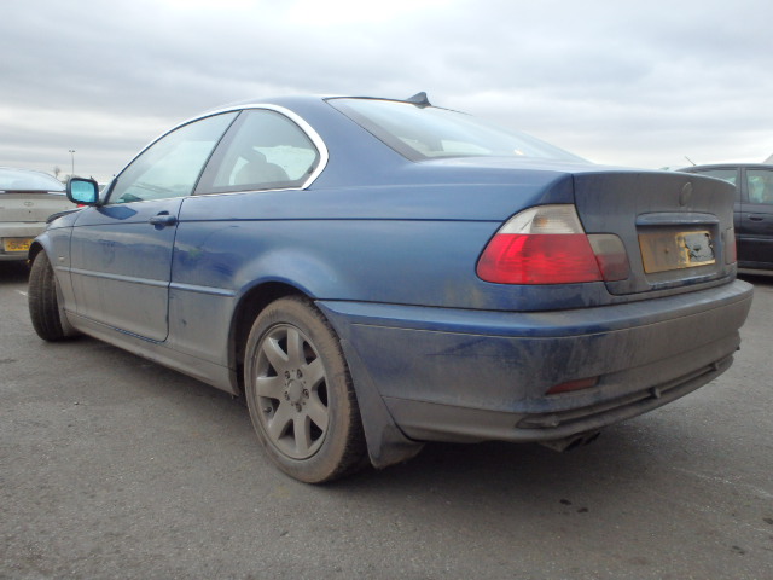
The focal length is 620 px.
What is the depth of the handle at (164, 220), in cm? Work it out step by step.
Endpoints: (149, 223), (176, 216)
True span ≈ 11.3 cm
Span in the image = √((176 − 149)² + (223 − 216)²) = 28 px
Distance = focal length × true span ÷ span in the image = 620 × 11.3 ÷ 28 = 250.2 cm
